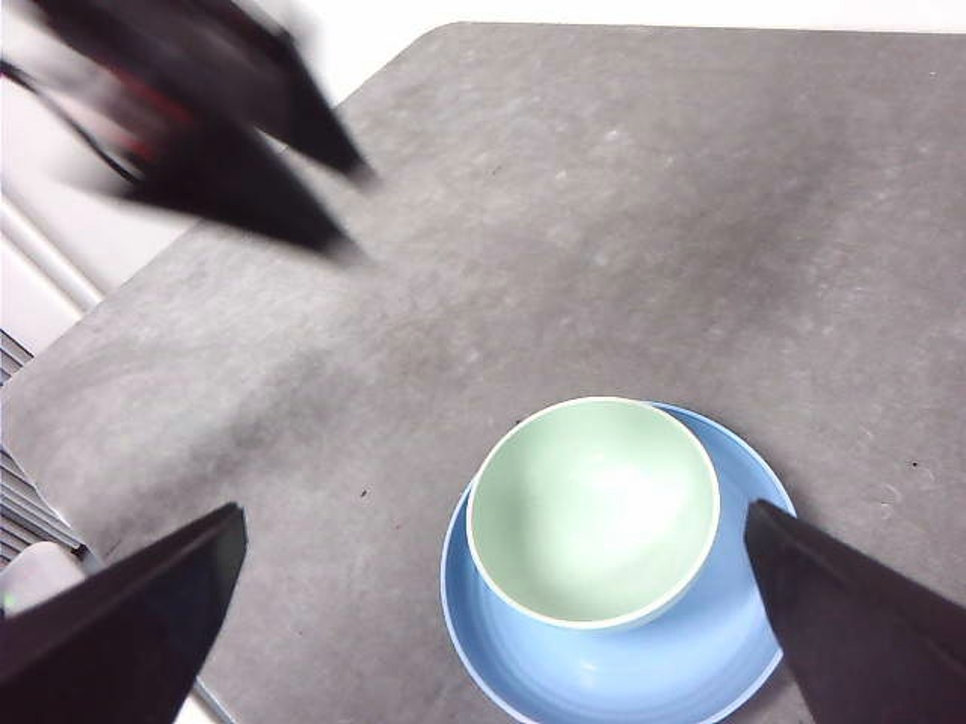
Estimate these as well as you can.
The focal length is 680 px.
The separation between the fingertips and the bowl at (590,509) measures 301 millimeters.
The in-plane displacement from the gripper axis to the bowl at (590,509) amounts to 58 millimeters to the right and 162 millimeters down.
